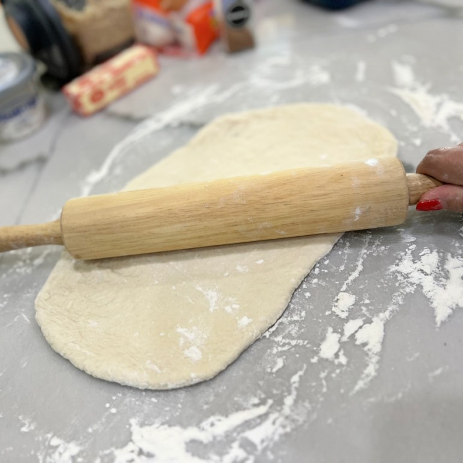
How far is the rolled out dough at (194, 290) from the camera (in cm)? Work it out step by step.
Endpoints: (337, 104), (89, 374)
Actual size ≈ 27.5 cm
Size in the image = √((337 − 89)² + (374 − 104)²) = 367 px
Focal length ≈ 490 px
Depth = focal length × actual size / size in the image = 490 × 27.5 / 367 = 36.7 cm
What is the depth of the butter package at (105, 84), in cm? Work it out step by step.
Endpoints: (69, 105), (155, 53)
Actual size ≈ 12.3 cm
Size in the image = √((155 − 69)² + (105 − 53)²) = 100 px
Depth = focal length × actual size / size in the image = 490 × 12.3 / 100 = 60.3 cm
